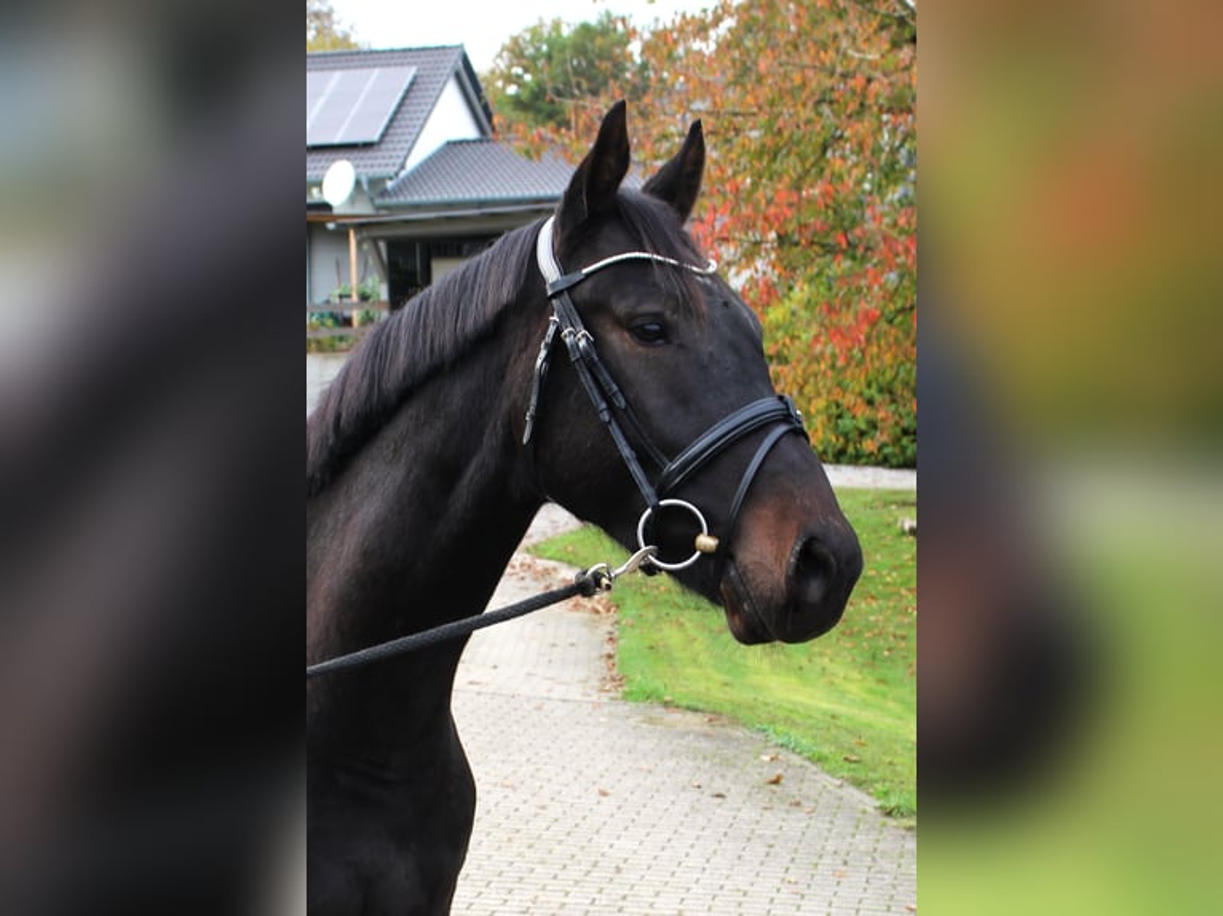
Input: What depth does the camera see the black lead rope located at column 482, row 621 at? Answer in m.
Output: Approximately 2.13 meters.
